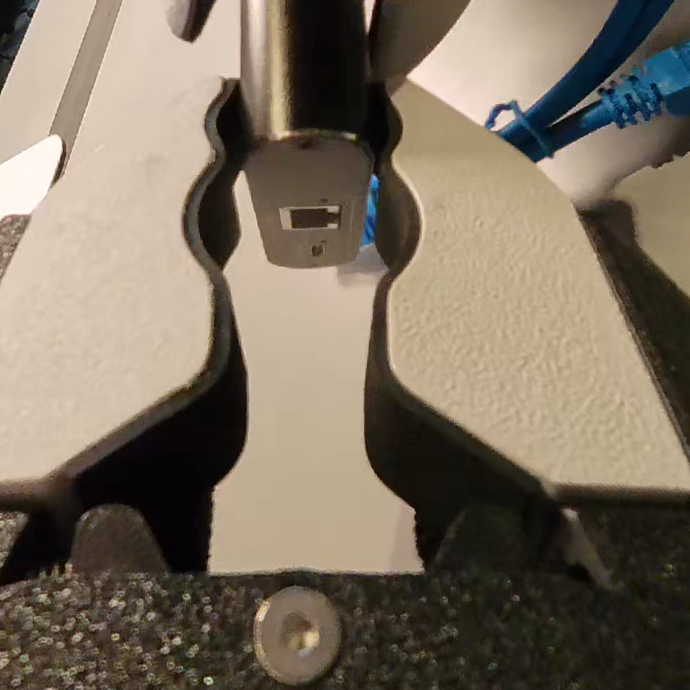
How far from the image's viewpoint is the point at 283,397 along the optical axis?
232 millimetres

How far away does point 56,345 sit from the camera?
7.6cm

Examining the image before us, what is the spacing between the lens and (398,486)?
0.083 metres

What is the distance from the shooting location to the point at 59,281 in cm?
8.2

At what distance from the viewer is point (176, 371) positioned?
75mm

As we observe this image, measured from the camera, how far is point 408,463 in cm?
7.9

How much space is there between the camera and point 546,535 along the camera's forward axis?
7.2 centimetres

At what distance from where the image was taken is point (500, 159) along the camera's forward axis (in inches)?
4.01
